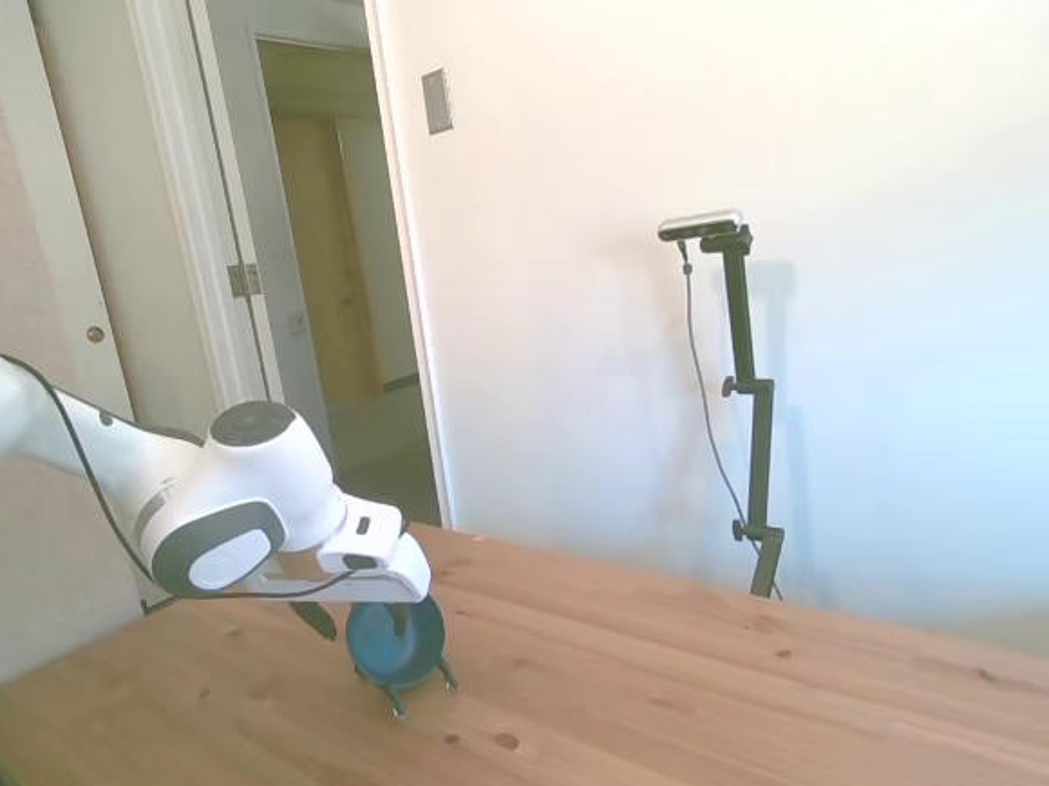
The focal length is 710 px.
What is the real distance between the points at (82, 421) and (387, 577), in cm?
31.4
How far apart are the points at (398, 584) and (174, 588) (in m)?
0.22
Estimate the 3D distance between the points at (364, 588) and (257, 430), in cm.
22.6
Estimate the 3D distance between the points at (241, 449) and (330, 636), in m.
0.33
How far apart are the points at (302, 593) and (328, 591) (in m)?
0.03
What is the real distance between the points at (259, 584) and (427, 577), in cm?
18.1
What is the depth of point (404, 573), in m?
0.70
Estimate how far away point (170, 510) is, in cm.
58.9
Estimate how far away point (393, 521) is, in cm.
70.3
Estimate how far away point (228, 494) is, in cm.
59.3
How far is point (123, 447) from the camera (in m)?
0.64
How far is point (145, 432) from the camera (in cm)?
66.0
